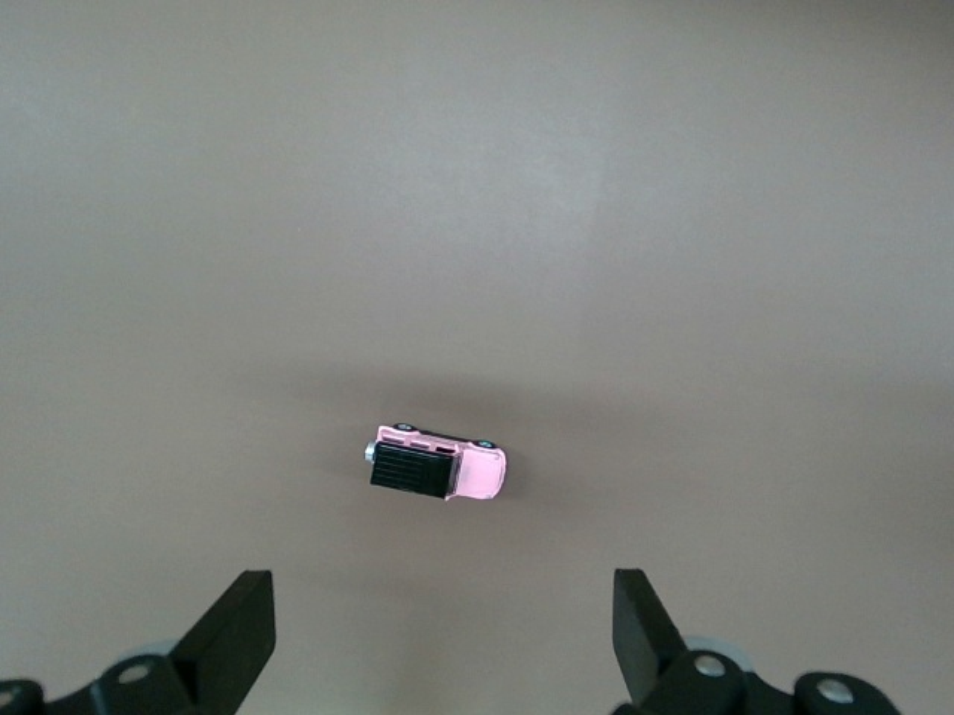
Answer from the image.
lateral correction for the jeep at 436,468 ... left
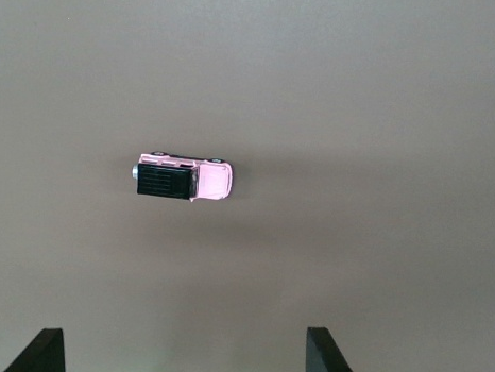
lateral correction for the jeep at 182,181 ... left
